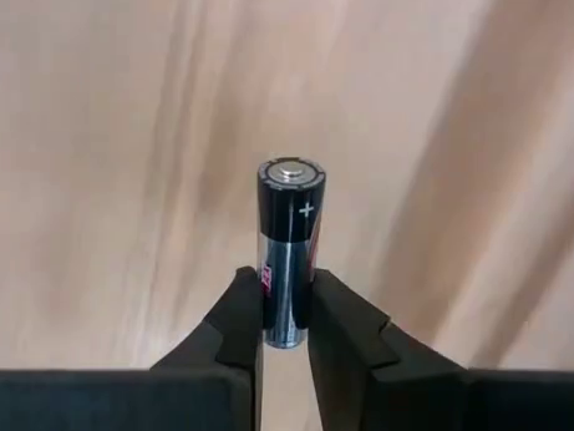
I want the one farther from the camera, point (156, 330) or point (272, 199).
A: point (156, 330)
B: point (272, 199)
A: point (156, 330)

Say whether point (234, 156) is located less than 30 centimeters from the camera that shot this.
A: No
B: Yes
B: Yes

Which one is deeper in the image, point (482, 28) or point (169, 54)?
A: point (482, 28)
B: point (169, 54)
A: point (482, 28)

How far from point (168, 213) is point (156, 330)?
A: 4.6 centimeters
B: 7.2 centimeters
A: 4.6 centimeters

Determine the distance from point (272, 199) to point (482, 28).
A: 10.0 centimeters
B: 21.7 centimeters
A: 10.0 centimeters

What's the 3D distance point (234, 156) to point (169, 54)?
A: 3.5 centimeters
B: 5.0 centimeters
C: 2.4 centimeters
A: 3.5 centimeters

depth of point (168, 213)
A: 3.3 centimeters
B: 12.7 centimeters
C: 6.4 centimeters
B: 12.7 centimeters

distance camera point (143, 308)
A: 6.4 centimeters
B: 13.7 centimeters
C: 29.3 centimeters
B: 13.7 centimeters

